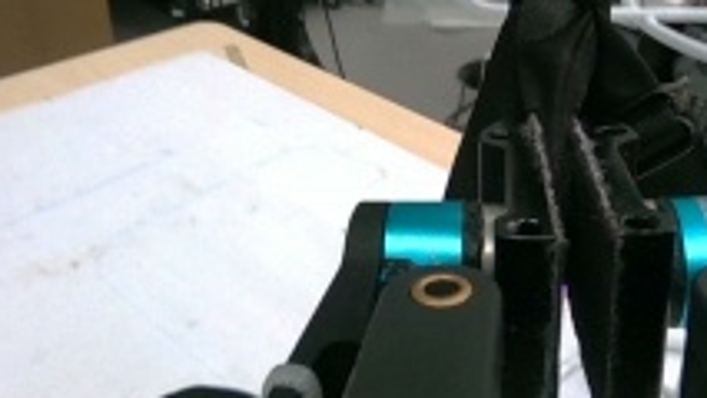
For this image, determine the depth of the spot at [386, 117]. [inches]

~23.0 inches.

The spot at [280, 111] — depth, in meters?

~0.560 meters.

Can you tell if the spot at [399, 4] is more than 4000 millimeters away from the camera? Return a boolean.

False

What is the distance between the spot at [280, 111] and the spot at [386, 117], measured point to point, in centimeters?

~8.5 centimeters.

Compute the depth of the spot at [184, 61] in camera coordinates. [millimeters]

~635 millimeters.

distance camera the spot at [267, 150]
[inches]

~20.2 inches.

